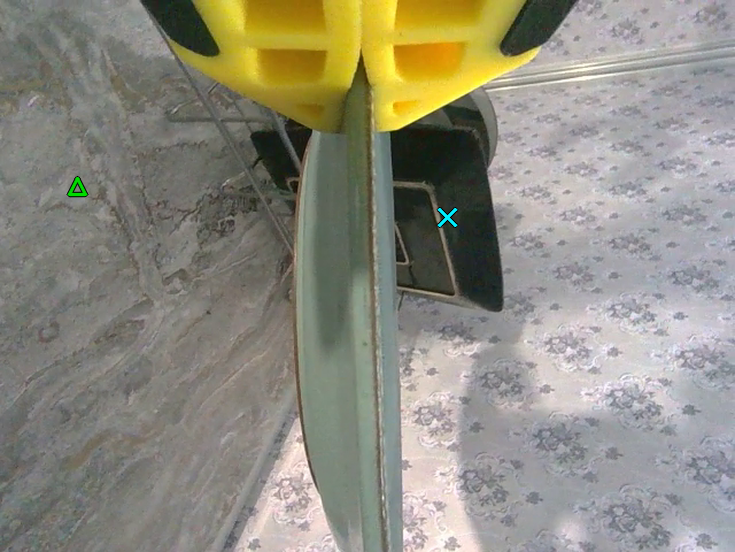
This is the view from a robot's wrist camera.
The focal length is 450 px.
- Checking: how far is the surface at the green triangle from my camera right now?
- About 29.8 cm.
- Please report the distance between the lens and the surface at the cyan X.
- It's about 35.6 cm away.
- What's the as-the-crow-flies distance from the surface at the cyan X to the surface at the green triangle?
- Approximately 26.5 cm.
